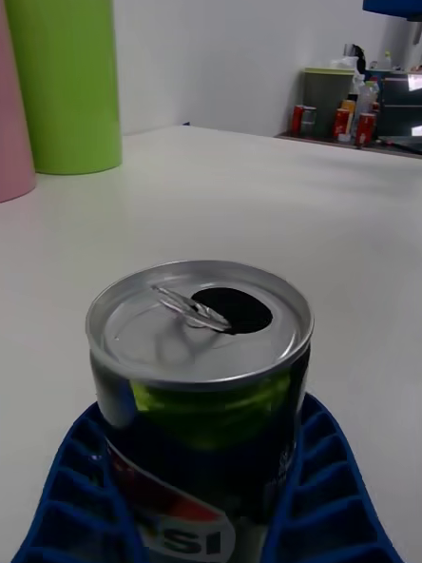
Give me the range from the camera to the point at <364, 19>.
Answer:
Roughly 188.8 centimetres from the viewpoint.
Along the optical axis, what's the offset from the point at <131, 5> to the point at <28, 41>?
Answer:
Depth difference is -25.0 centimetres.
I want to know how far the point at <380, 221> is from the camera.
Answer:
Approximately 42.2 centimetres.
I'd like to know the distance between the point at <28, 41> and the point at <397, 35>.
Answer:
approx 309.6 centimetres
